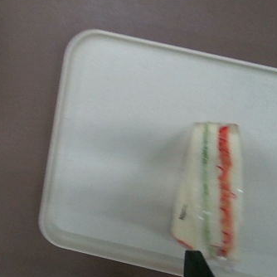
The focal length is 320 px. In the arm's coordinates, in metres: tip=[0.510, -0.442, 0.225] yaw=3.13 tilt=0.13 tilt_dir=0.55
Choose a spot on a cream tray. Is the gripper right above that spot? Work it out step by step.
Cream tray: at (122, 155)
Where the gripper would land: (124, 152)
Error right in the picture ≈ -0.002 m
Error up in the picture ≈ -0.004 m
Picture right, in the arm's axes = (cos(yaw), sin(yaw)) = (cos(3.13), sin(3.13)) = (-1.000, 0.012)
Picture up, in the arm's axes = (-sin(yaw), cos(yaw)) = (-0.012, -1.000)
Move = error right × picture right + error up × picture up = -0.002 × (-1.000, 0.012) + (-0.004) × (-0.012, -1.000) = (0.002, 0.004) m
Target = tip + move = (0.510, -0.442) + (0.002, 0.004) = (0.512, -0.438) m
Length of the move = √(0.002² + 0.004²) = 0.004 m
Lined up (within 0.02 m)? 0.004 < 0.02, so yes
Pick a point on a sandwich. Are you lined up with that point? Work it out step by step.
Sandwich: at (212, 191)
Where the gripper would land: (124, 152)
Error right in the picture ≈ 0.100 m
Error up in the picture ≈ -0.041 m
Picture right, in the arm's axes = (cos(yaw), sin(yaw)) = (cos(3.13), sin(3.13)) = (-1.000, 0.012)
Picture up, in the arm's axes = (-sin(yaw), cos(yaw)) = (-0.012, -1.000)
Move = error right × picture right + error up × picture up = 0.100 × (-1.000, 0.012) + (-0.041) × (-0.012, -1.000) = (-0.100, 0.042) m
Target = tip + move = (0.510, -0.442) + (-0.100, 0.042) = (0.410, -0.400) m
Length of the move = √((-0.100)² + 0.042²) = 0.108 m
Lined up (within 0.02 m)? 0.108 ≥ 0.02, so no
